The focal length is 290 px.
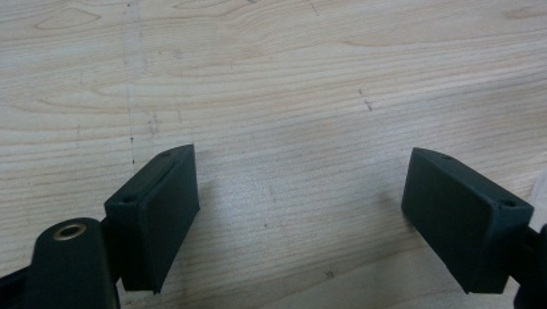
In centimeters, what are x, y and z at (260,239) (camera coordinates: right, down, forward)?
(-0.4, 2.9, 10.0)

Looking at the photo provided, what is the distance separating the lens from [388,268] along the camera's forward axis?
0.312ft

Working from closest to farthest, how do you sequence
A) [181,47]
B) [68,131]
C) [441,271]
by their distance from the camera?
[441,271] → [68,131] → [181,47]

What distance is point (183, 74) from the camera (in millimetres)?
134

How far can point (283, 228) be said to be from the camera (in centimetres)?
10.1

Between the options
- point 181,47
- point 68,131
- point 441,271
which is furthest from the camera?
point 181,47

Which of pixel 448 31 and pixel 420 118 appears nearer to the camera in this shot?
pixel 420 118

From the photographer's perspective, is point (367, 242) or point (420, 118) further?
point (420, 118)

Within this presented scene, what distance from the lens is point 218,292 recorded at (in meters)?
0.092

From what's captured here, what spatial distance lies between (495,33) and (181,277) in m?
0.185

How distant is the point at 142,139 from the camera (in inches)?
4.63

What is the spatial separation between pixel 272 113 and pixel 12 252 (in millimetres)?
105

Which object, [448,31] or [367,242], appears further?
[448,31]

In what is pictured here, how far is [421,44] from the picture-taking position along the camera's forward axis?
143 mm

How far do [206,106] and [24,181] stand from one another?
7.5 cm

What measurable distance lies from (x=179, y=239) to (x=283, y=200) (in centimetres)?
4.0

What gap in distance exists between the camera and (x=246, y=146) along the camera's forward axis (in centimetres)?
11.6

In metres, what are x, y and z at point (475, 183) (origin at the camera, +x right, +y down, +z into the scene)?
(0.048, 0.007, 0.068)

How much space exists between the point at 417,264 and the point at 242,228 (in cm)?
6.0

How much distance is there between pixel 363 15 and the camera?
152mm

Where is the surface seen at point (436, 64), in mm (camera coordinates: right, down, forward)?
(78, -43, 137)

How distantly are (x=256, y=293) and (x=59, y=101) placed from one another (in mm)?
118

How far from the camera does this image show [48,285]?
49mm
